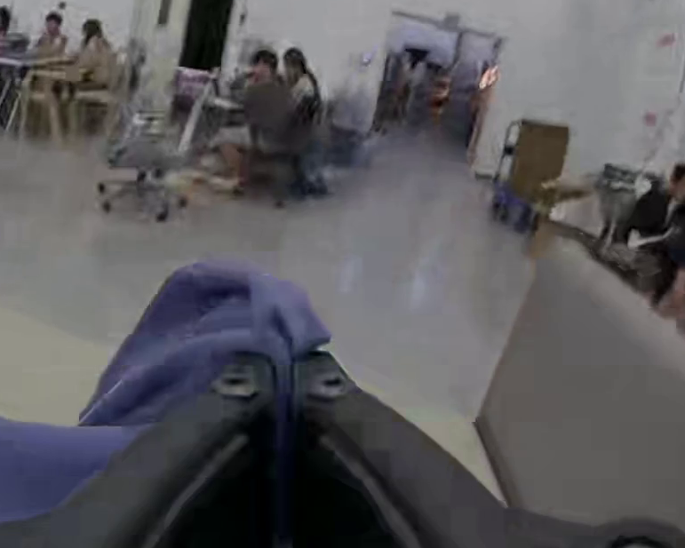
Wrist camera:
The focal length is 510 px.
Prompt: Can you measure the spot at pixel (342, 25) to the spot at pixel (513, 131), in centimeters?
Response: About 267.4cm, straight-line.

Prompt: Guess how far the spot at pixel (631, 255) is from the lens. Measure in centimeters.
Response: 364.8cm.

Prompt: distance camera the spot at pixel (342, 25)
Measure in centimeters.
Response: Estimated at 615.3cm.

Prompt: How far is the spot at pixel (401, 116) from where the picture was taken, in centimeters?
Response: Looks like 685.6cm.

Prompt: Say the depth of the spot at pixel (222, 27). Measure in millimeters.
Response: Its depth is about 5974mm.

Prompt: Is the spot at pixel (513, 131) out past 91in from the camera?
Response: yes

